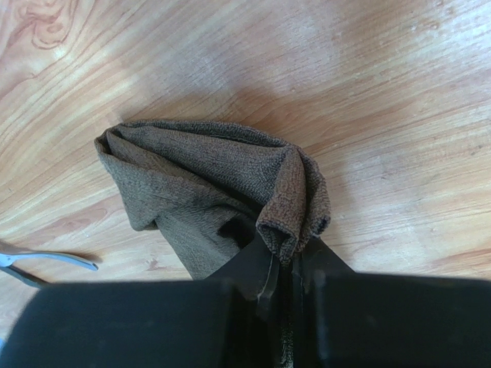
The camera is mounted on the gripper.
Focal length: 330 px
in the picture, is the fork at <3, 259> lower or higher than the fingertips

The fork at <3, 259> is lower in the picture.

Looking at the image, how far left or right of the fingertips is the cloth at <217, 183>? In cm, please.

That's 3.0 centimetres to the left.

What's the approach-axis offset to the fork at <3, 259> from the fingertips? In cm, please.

6.6 centimetres more.

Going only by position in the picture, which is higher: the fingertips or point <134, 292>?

The fingertips are higher in the picture.

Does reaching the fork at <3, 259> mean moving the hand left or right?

That's left.

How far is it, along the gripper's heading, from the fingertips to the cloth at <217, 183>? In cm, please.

It's 1.2 centimetres.

